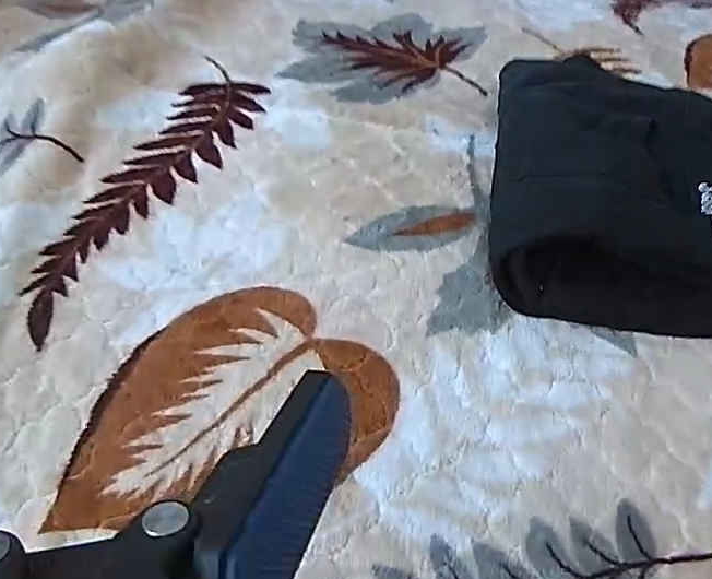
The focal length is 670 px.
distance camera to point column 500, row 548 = 24.1 centimeters
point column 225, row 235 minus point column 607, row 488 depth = 8.8 centimeters
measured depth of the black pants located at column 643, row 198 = 30.7 centimeters
